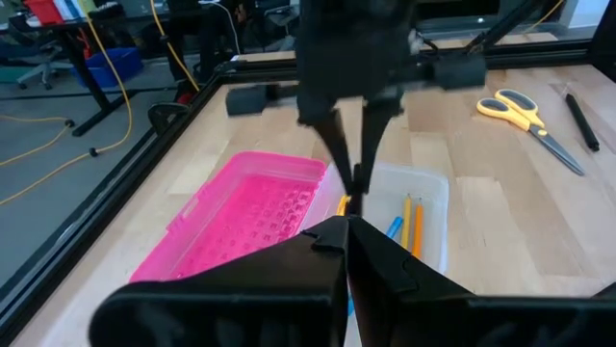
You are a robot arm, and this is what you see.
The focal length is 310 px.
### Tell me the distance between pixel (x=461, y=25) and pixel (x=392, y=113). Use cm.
76.2

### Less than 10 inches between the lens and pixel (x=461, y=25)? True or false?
false

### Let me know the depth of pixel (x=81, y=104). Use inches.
117.9

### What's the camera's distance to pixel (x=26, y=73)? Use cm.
344.9

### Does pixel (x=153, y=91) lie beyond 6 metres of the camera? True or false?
false

